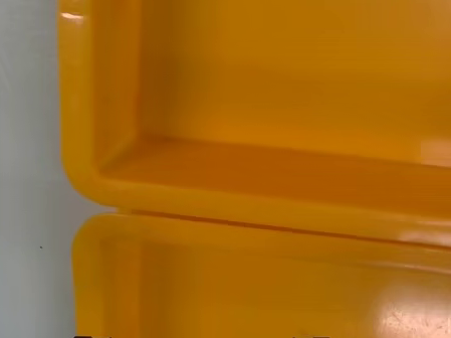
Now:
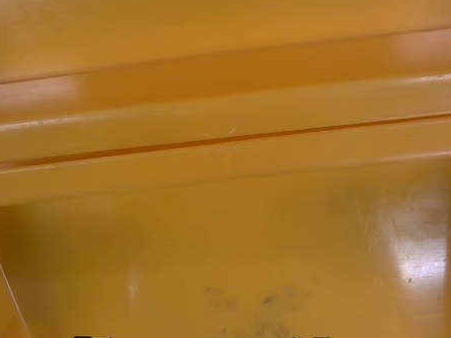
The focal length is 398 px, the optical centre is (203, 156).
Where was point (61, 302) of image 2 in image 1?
[178, 318]
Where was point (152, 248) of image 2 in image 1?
[271, 292]
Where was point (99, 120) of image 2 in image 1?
[325, 211]
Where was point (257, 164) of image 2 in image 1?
[426, 266]
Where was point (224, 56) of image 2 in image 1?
[386, 166]
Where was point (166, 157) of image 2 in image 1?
[362, 247]
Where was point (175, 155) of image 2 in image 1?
[369, 247]
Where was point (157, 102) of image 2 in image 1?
[368, 208]
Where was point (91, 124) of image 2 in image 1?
[318, 213]
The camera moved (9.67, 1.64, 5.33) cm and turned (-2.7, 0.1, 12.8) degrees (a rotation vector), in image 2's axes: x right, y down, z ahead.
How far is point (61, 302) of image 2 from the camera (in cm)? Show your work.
Match in image 1: (178, 318)
Lens distortion: small
Without the rotation = (178, 318) rotated by (2.7, -0.1, -12.8) degrees = (212, 298)
Parallax in x = 212 - 61 = 151 px
Pixels from centre = 212 - 203 = 9 px
Depth = (focal length × move right - pixels from centre × move ahead) / parallax = (398 × 9.67 - 9 × 5.33) / 151 = (3848.66 - 47.97) / 151 = 3800.69 / 151 = 25.2 cm
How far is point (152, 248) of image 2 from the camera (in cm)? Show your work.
Match in image 1: (271, 292)
Lens distortion: small
Without the rotation = (271, 292) rotated by (2.7, -0.1, -12.8) degrees = (295, 253)
Parallax in x = 295 - 152 = 143 px
Pixels from centre = 295 - 203 = 92 px
Depth = (focal length × move right - pixels from centre × move ahead) / parallax = (398 × 9.67 - 92 × 5.33) / 143 = (3848.66 - 490.36) / 143 = 3358.3 / 143 = 23.5 cm
